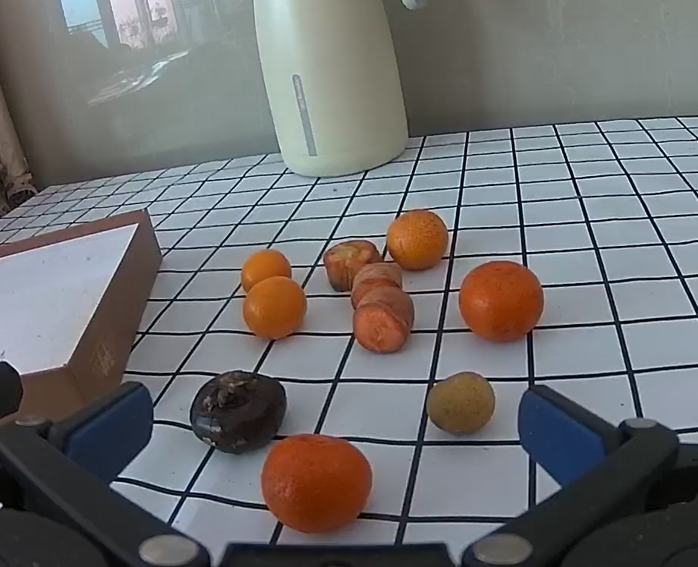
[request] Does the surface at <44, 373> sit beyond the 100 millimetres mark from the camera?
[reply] yes
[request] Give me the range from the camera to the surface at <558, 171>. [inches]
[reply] ~17.7 inches
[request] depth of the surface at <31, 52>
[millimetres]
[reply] ~693 millimetres
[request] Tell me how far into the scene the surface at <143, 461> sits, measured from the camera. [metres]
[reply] ~0.244 metres
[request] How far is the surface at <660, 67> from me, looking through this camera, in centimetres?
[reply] ~52.0 centimetres
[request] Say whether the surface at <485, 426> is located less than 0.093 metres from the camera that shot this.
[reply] no
